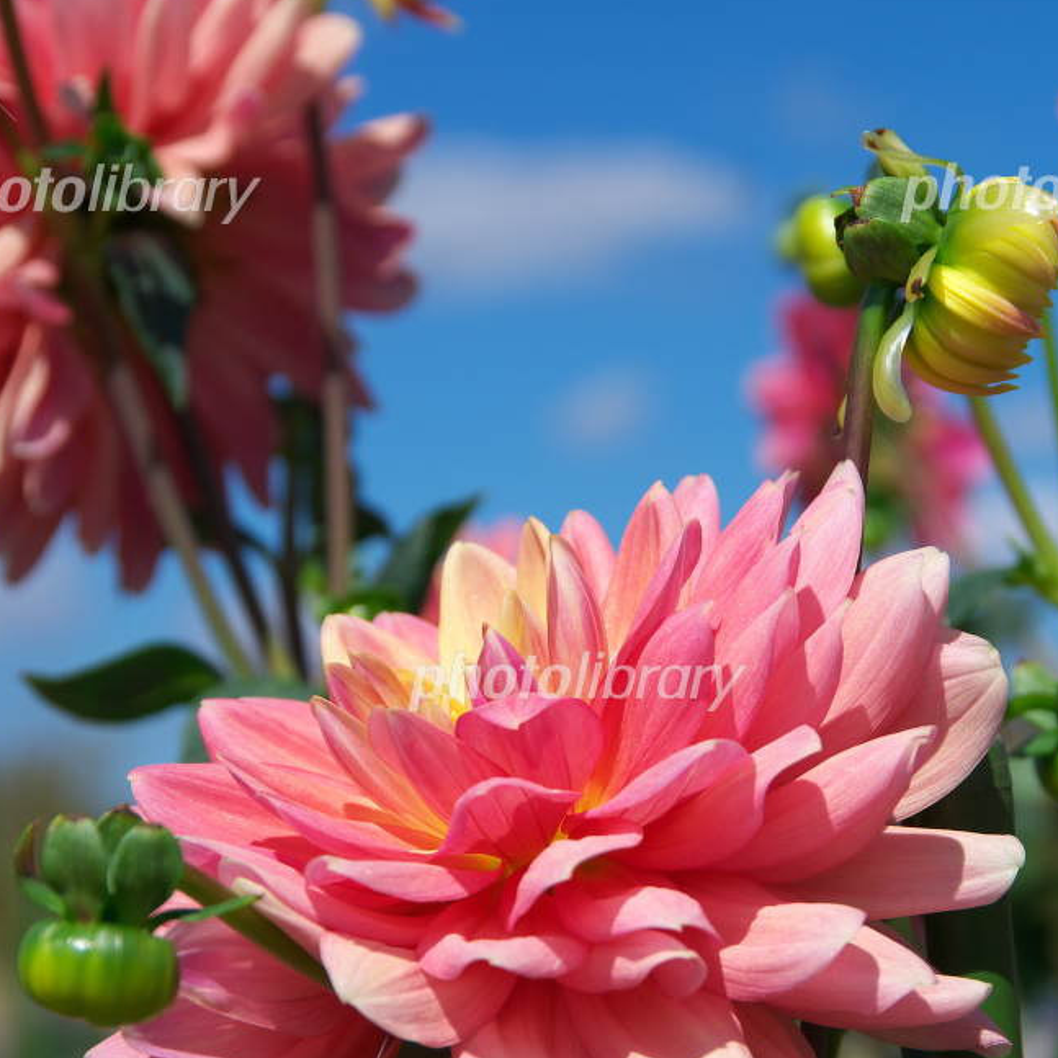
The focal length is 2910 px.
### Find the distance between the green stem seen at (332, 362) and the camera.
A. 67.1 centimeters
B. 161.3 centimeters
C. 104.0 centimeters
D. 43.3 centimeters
A. 67.1 centimeters

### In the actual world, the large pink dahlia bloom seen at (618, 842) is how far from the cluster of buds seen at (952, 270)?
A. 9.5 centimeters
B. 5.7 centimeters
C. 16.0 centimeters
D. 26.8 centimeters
A. 9.5 centimeters

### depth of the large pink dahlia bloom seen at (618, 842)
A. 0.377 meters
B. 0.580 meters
A. 0.377 meters

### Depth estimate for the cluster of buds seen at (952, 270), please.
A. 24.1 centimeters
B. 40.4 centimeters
B. 40.4 centimeters

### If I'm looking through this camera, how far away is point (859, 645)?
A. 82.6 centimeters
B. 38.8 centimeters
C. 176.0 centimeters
B. 38.8 centimeters

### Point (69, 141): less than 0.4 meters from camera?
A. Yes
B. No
B. No

